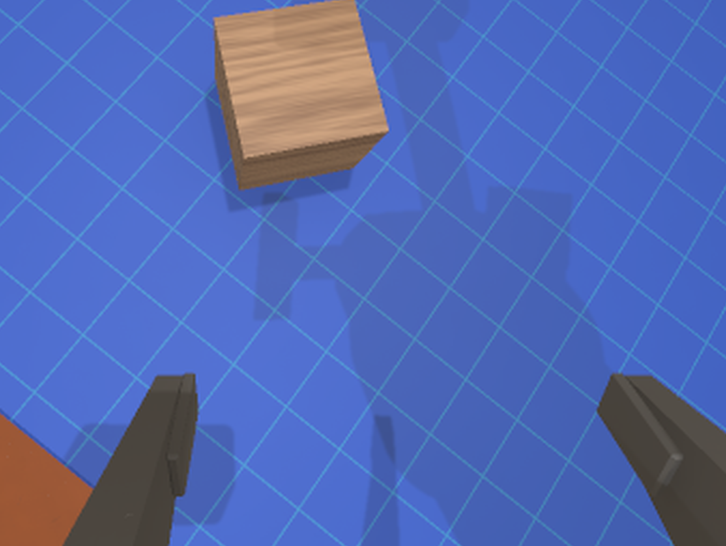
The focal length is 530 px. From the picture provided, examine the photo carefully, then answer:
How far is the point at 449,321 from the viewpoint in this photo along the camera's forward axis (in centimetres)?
24.2

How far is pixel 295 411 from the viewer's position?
0.222 m

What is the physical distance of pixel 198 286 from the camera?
0.701ft

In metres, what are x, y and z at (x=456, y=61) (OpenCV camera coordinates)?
(0.043, -0.102, 0.251)

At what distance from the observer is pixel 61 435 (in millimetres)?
197

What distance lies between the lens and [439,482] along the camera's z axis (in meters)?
0.236

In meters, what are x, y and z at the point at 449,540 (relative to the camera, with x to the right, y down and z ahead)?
(0.031, 0.105, 0.236)

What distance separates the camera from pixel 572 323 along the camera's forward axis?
257 mm

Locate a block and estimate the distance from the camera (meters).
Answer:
[297,91], 0.176 meters

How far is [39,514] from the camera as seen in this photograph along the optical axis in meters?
0.900

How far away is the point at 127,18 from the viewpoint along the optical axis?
211 mm
